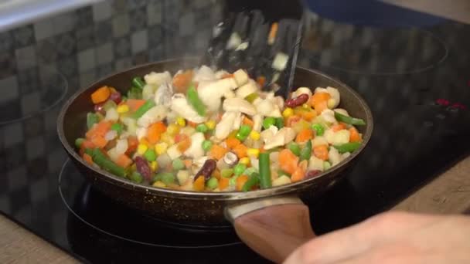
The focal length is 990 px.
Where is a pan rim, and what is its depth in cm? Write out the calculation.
Position in the image: (205, 194)
Endpoints: (63, 147), (360, 152)
Size in pixels = sqrt((360 - 63)^2 + (152 - 147)^2) = 297 px
Real size ≈ 25.0 cm
Distance = focal length * real size / size in pixels = 990 * 25.0 / 297 = 83.3 cm
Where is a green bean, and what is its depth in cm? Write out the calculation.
Position in the image: (107, 164)
Endpoints: (93, 153), (124, 176)
Size in pixels = sqrt((124 - 93)^2 + (176 - 153)^2) = 39 px
Real size ≈ 3.7 cm
Distance = focal length * real size / size in pixels = 990 * 3.7 / 39 = 93.9 cm
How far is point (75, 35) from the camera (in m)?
1.252
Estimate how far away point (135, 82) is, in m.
1.053
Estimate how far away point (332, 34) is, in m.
1.314
